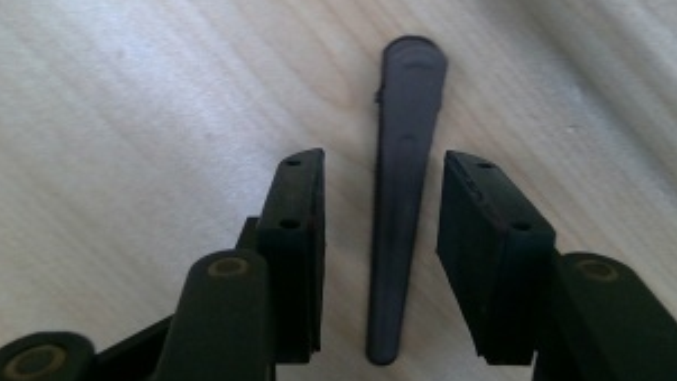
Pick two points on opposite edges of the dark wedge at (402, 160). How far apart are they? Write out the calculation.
Physical size ≈ 7.9 cm
Edges: (378, 364), (417, 37)
Size in the image = √((417 − 378)² + (364 − 37)²) = 329 px
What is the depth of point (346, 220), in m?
0.12
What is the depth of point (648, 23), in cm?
10.4
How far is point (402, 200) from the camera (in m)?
0.11
